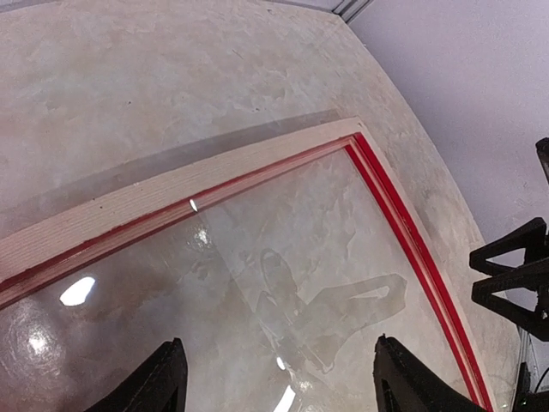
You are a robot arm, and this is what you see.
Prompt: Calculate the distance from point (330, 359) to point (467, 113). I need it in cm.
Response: Approximately 46.3 cm.

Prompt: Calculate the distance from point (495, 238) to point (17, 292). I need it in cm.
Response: Approximately 64.3 cm.

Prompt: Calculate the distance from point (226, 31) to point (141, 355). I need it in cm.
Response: Approximately 25.2 cm.

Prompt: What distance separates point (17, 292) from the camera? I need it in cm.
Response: It's 8.5 cm away.

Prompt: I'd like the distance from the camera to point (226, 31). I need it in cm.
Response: I'd estimate 23.5 cm.

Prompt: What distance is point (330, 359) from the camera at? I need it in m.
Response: It's about 0.167 m away.

